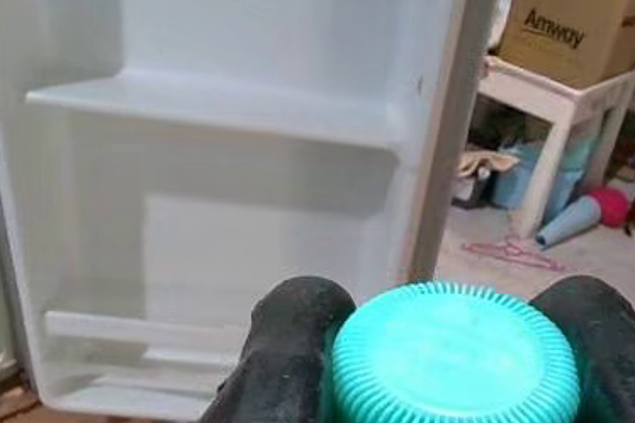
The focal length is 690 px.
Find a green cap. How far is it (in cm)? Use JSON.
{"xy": [457, 388], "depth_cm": 7.5}
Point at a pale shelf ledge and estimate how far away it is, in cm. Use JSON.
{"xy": [133, 94], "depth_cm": 57.8}
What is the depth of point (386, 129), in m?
0.594
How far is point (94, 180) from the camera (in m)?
0.672
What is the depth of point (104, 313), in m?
0.757
